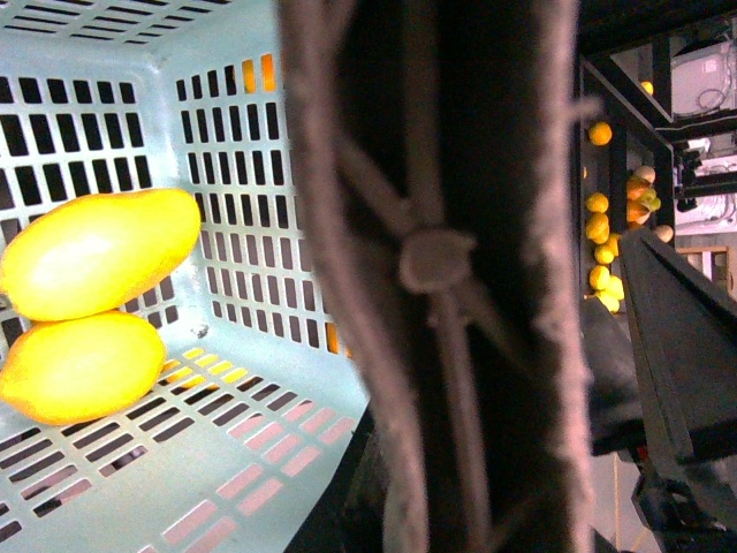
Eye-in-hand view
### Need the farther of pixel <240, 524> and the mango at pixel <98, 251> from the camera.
The mango at pixel <98, 251>

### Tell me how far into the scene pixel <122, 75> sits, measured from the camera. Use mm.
281 mm

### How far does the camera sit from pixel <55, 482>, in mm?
227 mm

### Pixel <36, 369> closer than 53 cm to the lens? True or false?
True

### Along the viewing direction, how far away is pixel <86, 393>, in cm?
24.5 cm

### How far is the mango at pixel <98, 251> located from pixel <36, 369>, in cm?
6.8 cm

